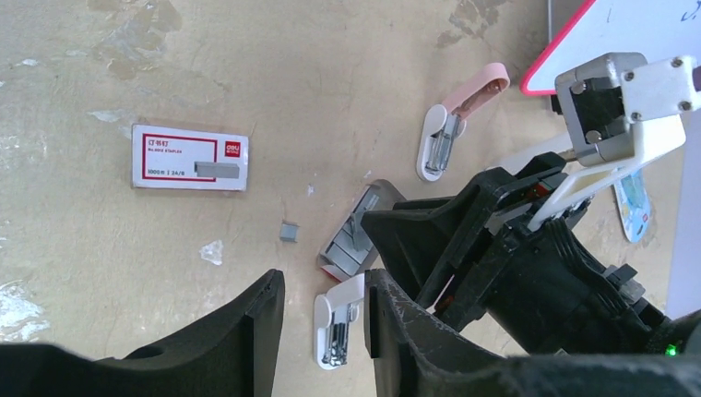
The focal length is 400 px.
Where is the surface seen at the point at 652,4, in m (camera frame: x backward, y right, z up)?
(-0.354, 0.268, 0.172)

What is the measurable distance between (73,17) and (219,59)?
0.08 metres

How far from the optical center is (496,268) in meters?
0.18

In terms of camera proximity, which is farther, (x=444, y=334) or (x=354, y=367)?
(x=354, y=367)

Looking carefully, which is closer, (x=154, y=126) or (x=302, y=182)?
(x=154, y=126)

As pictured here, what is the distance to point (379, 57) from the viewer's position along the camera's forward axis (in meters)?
0.33

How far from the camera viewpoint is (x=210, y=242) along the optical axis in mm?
270

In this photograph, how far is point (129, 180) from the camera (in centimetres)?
24.2

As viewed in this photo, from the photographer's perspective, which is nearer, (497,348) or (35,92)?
(35,92)

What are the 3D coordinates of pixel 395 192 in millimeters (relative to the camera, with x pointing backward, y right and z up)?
(-341, 38, 5)

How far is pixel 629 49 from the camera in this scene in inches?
16.03

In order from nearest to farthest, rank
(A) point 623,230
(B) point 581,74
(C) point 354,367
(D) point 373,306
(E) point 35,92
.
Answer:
(D) point 373,306 < (B) point 581,74 < (E) point 35,92 < (C) point 354,367 < (A) point 623,230

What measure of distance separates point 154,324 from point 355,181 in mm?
179

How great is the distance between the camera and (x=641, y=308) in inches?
6.70

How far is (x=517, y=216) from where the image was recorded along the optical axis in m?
0.17

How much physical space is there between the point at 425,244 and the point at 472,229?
0.155ft

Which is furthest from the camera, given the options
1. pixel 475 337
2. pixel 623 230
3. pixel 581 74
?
pixel 623 230

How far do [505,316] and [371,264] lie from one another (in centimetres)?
15.5

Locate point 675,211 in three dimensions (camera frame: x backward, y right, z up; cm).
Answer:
(-66.7, 55.3, -2.3)

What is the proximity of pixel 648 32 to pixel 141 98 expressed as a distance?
46.4cm

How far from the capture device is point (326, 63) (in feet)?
1.01

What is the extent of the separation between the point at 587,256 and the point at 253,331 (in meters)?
0.16

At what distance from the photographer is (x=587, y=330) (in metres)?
0.17
